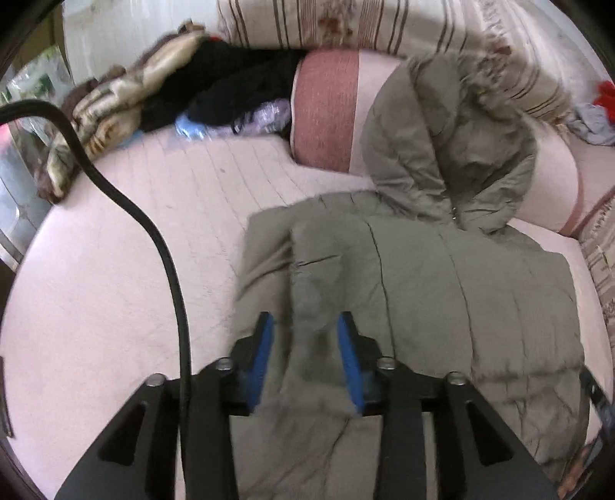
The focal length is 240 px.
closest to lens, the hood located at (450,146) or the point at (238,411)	point at (238,411)
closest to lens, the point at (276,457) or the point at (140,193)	point at (276,457)
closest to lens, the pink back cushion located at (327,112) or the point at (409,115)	point at (409,115)
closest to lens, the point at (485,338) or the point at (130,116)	point at (485,338)
